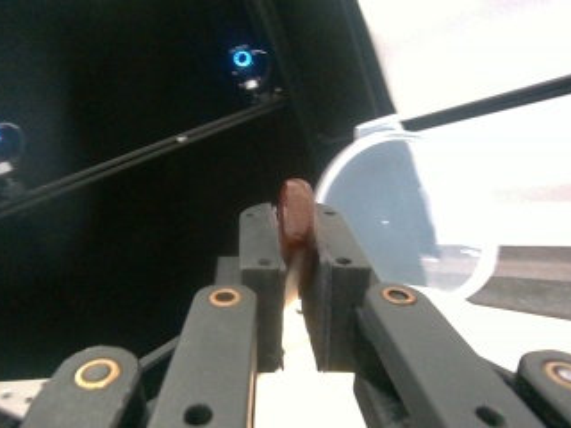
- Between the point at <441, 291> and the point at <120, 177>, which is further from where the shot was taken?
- The point at <120, 177>.
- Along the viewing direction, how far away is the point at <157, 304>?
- ~127 centimeters.
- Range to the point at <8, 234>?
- ~100 centimeters.
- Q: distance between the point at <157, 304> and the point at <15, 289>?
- ~42 centimeters.
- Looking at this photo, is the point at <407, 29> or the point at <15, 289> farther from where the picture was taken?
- The point at <407, 29>.
